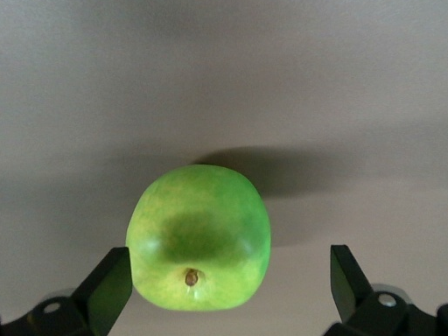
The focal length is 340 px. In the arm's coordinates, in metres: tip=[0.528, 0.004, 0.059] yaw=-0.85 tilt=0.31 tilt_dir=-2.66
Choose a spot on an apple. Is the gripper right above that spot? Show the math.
Apple: pixel (199, 236)
Going straight down, the gripper lands at: (232, 244)
Offset right in the picture: about -0.017 m
Offset up in the picture: about 0.005 m
Picture right, in the arm's axes = (cos(yaw), sin(yaw)) = (cos(-0.85), sin(-0.85)) = (0.660, -0.751)
Picture up, in the arm's axes = (-sin(yaw), cos(yaw)) = (0.751, 0.660)
Move = offset right * picture right + offset up * picture up = -0.017 * (0.660, -0.751) + 0.005 * (0.751, 0.660) = (-0.007, 0.016) m
Goal = tip + move = (0.528, 0.004) + (-0.007, 0.016) = (0.521, 0.020) m
Distance to move = sqrt((-0.007)^2 + 0.016^2) = 0.017 m
Lined up (within 0.02 m)? 0.017 < 0.02, so yes
